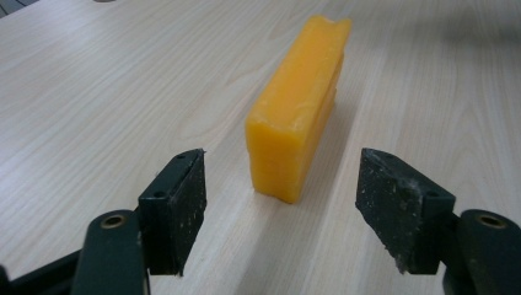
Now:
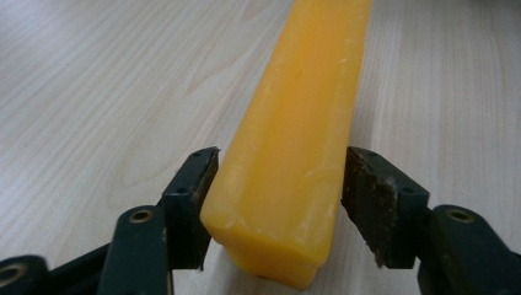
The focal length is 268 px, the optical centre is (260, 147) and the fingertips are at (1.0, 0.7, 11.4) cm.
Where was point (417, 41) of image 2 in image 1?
[397, 63]
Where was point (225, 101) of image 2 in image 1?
[252, 92]
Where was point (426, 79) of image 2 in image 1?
[399, 89]
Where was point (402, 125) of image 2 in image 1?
[375, 117]
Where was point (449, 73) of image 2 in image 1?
[416, 86]
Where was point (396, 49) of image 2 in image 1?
[380, 68]
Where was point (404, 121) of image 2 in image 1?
[378, 114]
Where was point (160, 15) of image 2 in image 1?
[207, 31]
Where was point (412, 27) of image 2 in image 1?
[395, 53]
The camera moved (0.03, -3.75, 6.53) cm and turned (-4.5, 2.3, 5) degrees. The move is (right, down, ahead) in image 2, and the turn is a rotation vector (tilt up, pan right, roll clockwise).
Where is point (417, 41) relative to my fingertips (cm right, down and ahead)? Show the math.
Same point in image 1: (397, 63)
Lens distortion: small
Corrected for the turn = (397, 63) rotated by (4.5, -2.3, -5) degrees = (379, 30)
Disparity in x = 379 - 417 = -38 px
Pixels from centre = 379 - 260 = 119 px
Depth = (focal length * move right - pixels from centre * move ahead) / disparity = (268 * 0.03 - 119 * 6.53) / (-38) = (8.04 - 777.07) / (-38) = -769.03 / (-38) = 20.2 cm
Right of the camera = (x - centre x) * depth / focal length = (417 - 260) * 20.2 / 268 = 11.8 cm
Down from the camera = (y - centre y) * depth / focal length = (41 - 147) * 20.2 / 268 = -8.0 cm
From the fingertips = (right, down, depth) - fingertips = (11.8, -8.0, 20.2) - (1.0, 0.7, 11.4) = (10.8, -8.7, 8.8) cm
If I closed now, would that point be between the fingertips? no
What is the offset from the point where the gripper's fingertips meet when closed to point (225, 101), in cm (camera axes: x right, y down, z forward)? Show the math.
Same point in image 1: (252, 92)
Lens distortion: small
Corrected for the turn = (252, 92) rotated by (4.5, -2.3, -5) degrees = (235, 71)
Disparity in y = 71 - 101 = -30 px
Pixels from centre = 71 - 147 = -76 px
Depth = (focal length * move down - pixels from centre * move ahead) / disparity = (268 * (-3.75) - (-76) * 6.53) / (-30) = (-1005 - (-496.28)) / (-30) = -508.72 / (-30) = 17.0 cm
Right of the camera = (x - centre x) * depth / focal length = (225 - 260) * 17.0 / 268 = -2.2 cm
Down from the camera = (y - centre y) * depth / focal length = (101 - 147) * 17.0 / 268 = -2.9 cm
From the fingertips = (right, down, depth) - fingertips = (-2.2, -2.9, 17.0) - (1.0, 0.7, 11.4) = (-3.2, -3.6, 5.6) cm
If I closed now, would that point be between the fingertips? no
